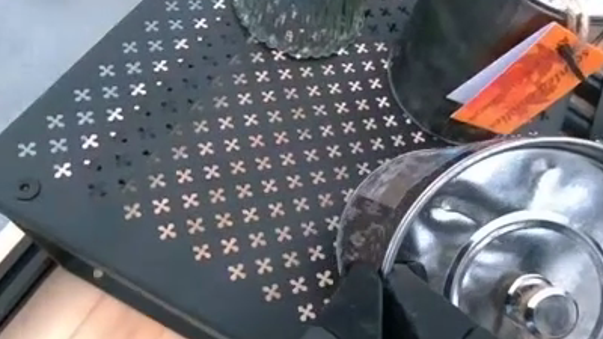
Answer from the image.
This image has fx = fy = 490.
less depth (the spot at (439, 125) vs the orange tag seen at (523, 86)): The orange tag seen at (523, 86).
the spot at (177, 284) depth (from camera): 18.5 cm.
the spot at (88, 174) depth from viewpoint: 19.8 cm.
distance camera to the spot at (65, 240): 18.6 cm.
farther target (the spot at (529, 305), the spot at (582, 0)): The spot at (582, 0).
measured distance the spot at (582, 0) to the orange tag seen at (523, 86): 3.6 cm.
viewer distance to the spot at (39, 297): 30.1 cm.
